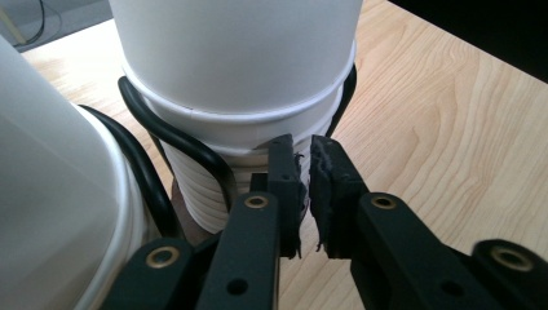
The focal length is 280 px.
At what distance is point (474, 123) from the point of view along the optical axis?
0.972ft

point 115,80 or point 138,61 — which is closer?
point 138,61

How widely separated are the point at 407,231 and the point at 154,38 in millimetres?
87

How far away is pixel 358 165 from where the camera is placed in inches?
9.98

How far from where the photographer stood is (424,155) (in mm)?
267

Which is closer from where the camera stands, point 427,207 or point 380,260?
point 380,260

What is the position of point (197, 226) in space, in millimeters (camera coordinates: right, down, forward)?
(-55, 51, 201)

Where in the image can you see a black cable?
(175,132)

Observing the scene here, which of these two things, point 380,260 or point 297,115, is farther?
point 297,115

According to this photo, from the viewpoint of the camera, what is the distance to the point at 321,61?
96 mm

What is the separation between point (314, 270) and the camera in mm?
201

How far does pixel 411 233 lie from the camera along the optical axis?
0.202 feet

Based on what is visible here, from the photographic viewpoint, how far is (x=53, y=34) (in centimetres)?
131.0

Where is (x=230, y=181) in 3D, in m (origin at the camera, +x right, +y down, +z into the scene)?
(-0.016, 0.010, 0.102)

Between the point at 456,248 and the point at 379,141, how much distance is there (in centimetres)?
11.0

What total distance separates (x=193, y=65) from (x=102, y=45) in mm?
287

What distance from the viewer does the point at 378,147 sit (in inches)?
10.50

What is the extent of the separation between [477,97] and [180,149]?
1.162 feet
